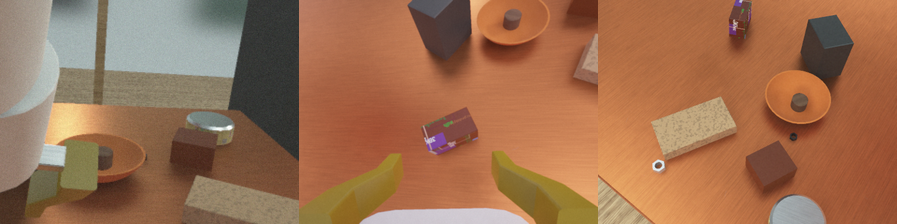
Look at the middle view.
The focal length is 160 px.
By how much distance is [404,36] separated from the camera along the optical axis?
0.36 m

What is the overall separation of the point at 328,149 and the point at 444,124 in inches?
9.18

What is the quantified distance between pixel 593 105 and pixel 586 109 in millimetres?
11

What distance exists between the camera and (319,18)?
0.44 m

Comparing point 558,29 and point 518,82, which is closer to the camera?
point 518,82

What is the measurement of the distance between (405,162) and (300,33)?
480 millimetres

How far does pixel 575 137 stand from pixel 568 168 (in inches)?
1.80

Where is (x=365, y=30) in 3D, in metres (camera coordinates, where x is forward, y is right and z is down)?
(0.389, -0.203, -0.200)

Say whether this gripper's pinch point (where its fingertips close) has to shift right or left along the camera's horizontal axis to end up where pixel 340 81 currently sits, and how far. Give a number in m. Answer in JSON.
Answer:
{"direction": "left", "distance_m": 0.232}

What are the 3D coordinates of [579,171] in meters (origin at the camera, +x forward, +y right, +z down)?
(0.208, 0.172, 0.079)

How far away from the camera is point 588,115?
23.1 centimetres

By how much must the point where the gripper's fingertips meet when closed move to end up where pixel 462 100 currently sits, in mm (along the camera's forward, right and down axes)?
(162, 26, -57)

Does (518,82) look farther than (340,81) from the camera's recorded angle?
No

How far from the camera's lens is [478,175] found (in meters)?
0.23

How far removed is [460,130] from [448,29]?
0.17 meters

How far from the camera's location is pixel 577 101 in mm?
241

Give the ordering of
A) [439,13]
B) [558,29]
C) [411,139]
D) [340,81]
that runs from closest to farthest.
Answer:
[439,13]
[411,139]
[558,29]
[340,81]

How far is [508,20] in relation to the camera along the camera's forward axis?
28.7 cm

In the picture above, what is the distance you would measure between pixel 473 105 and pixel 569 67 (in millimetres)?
170

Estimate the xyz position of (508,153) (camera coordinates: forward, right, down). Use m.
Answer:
(0.232, 0.087, 0.060)

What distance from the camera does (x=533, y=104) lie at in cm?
25.1

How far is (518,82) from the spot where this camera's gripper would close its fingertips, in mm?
215

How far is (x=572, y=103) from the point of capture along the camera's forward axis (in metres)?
0.24

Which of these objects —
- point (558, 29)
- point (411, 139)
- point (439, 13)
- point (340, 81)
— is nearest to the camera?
point (439, 13)

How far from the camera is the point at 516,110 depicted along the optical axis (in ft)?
0.83
